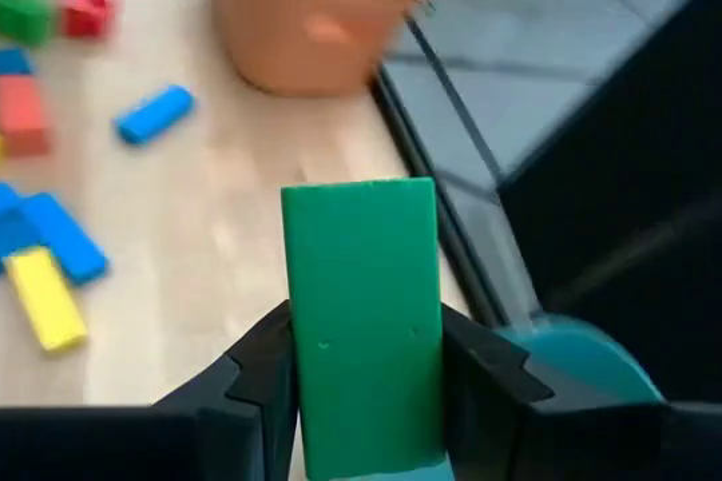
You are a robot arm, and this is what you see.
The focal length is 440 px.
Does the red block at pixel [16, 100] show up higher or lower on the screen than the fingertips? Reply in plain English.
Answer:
The red block at pixel [16, 100] is higher in the picture.
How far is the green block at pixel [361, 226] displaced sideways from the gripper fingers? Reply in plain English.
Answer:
Compared with the fingertips, the green block at pixel [361, 226] sits off to the side by 0.3 cm to the left.
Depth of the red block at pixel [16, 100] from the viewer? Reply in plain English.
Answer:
The camera depth at the red block at pixel [16, 100] is 33.0 cm.
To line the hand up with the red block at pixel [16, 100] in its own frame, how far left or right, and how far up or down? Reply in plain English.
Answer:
The sideways and vertical offset from the gripper's axis to the red block at pixel [16, 100] is 24.5 cm to the left and 4.2 cm up.
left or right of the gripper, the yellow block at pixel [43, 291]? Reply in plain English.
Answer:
To center on the yellow block at pixel [43, 291], the arm must translate left.
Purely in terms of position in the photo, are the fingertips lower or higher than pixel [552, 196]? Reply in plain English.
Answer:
The fingertips are lower in the photo.
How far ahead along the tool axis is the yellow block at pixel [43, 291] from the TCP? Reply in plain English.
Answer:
Only counting the approach direction, the yellow block at pixel [43, 291] is forward of the fingertip plane by 15.3 cm.
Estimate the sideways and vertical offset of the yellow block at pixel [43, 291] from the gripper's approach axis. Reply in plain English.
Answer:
Aligning the claw with the yellow block at pixel [43, 291] in gripper coordinates takes 19.0 cm to the left and 7.2 cm down.
